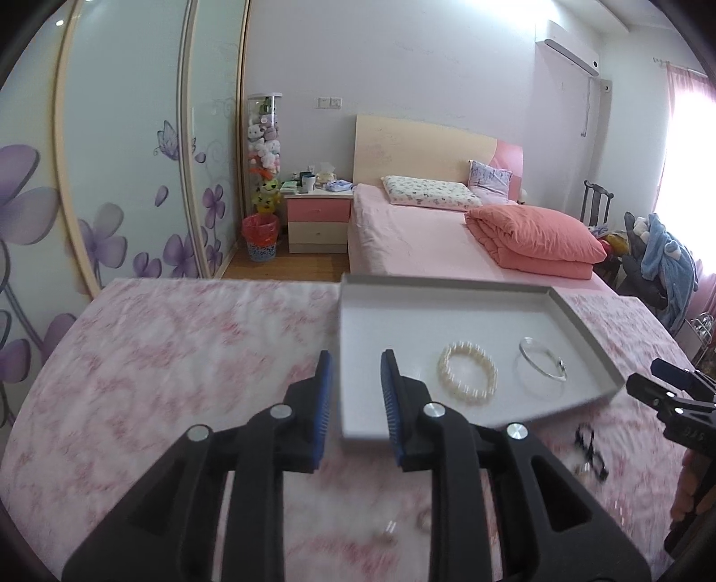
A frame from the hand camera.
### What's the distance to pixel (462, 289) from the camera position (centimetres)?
34.9

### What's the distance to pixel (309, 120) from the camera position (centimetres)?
175.2

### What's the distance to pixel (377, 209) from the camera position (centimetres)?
157.8

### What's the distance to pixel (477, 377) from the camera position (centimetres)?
25.0

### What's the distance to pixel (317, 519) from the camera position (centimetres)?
13.7

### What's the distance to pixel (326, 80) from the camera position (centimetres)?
158.0

